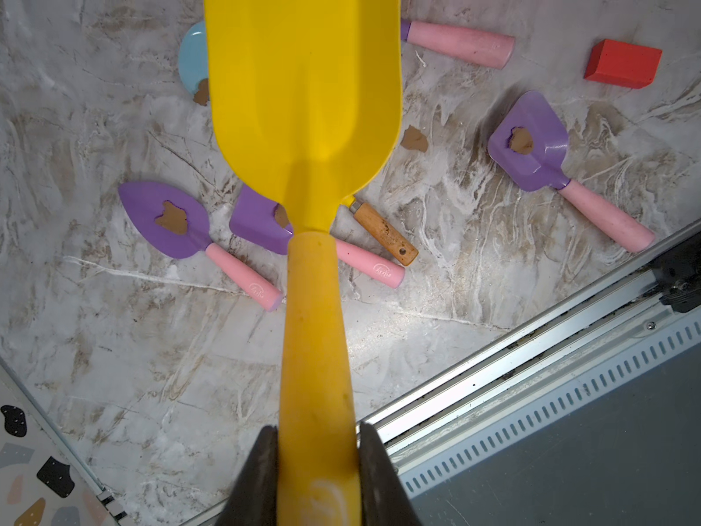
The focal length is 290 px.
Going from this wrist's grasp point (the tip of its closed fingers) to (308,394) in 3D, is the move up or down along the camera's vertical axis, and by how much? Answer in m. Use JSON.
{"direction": "up", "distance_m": 0.020}

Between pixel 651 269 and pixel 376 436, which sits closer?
pixel 376 436

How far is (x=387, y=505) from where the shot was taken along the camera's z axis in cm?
6.2

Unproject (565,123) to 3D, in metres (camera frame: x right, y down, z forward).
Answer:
(0.230, -0.141, 0.354)

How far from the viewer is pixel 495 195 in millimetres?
358

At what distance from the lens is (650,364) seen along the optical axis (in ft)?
1.316

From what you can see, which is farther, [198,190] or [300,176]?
[198,190]

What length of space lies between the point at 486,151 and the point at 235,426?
43.6 centimetres

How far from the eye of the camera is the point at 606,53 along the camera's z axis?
0.334 metres

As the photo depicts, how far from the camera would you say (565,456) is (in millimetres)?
410

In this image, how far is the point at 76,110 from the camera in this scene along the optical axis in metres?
0.303

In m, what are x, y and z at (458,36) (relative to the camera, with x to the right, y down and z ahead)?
(0.102, -0.206, 0.309)

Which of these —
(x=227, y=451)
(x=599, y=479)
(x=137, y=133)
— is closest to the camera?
(x=137, y=133)

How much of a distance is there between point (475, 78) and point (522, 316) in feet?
0.851

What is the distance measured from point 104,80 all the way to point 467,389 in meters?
0.543

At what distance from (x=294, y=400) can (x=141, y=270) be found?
348 millimetres

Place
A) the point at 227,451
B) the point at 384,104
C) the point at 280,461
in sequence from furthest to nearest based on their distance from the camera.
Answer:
1. the point at 227,451
2. the point at 384,104
3. the point at 280,461

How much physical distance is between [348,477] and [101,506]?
59.6 centimetres

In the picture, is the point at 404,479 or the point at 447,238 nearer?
the point at 447,238

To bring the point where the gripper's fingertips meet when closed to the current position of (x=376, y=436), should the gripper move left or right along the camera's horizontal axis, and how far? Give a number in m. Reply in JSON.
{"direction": "right", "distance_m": 0.017}

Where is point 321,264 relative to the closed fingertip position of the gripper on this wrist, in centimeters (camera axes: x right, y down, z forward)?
(0.1, -5.3, 0.2)

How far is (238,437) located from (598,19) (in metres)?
0.603

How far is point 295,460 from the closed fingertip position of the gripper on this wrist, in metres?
0.020

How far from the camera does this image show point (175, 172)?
12.68 inches

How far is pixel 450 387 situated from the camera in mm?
386

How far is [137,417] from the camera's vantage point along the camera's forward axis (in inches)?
13.92

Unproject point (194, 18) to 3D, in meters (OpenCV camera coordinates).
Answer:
(-0.167, -0.242, 0.305)
